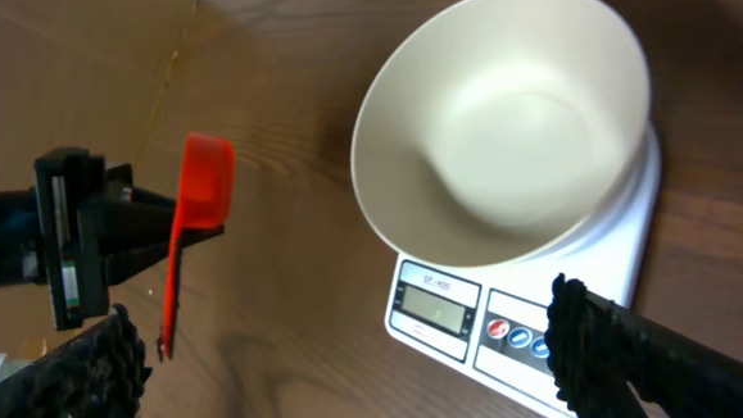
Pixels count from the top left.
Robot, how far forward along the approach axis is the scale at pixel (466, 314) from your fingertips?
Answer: 15.2 centimeters.
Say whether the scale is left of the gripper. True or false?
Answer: False.
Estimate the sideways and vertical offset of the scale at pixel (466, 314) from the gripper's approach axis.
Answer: Right 9.3 centimeters / down 12.9 centimeters.
